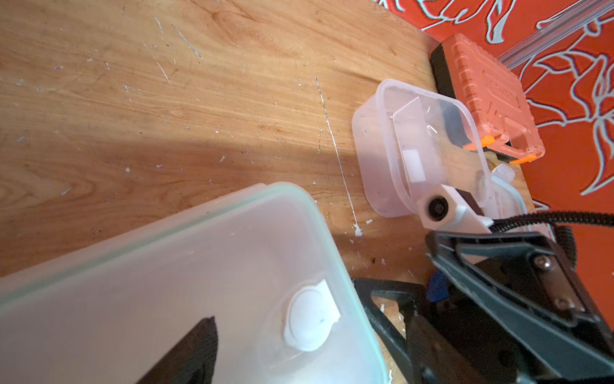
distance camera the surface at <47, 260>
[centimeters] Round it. In camera coordinates, the surface at <47, 260> has a depth of 13cm.
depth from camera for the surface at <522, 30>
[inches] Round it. The range from the camera to the surface at <522, 30> is 23in.
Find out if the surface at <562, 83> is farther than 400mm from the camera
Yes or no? yes
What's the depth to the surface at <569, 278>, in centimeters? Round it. Relative to the camera, the surface at <569, 278> sits at a depth of 13cm.
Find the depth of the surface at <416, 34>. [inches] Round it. The camera sees the surface at <416, 34> at a depth of 18in.
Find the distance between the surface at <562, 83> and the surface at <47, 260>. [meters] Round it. The vector from the surface at <562, 83> to the surface at <47, 260> has a length of 0.92m.
